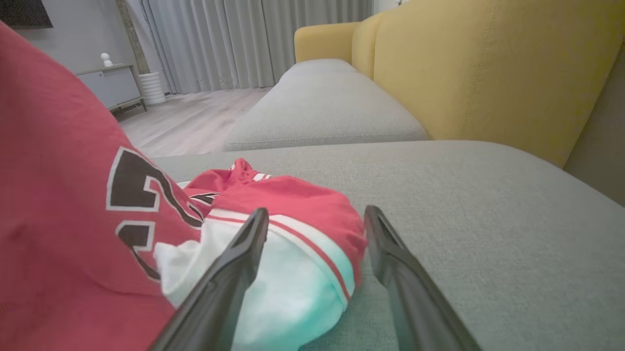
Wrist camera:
Ranking the spot at pixel <572, 290> and the spot at pixel <447, 36> by distance from the camera, which comes out farther?
Answer: The spot at pixel <447, 36>
Ranking the spot at pixel <53, 117> and the spot at pixel <176, 31> by distance from the camera, which comes out farther?
Answer: The spot at pixel <176, 31>
Ranking the spot at pixel <512, 282> and the spot at pixel <195, 120> by distance from the camera, which comes out farther?
Answer: The spot at pixel <195, 120>
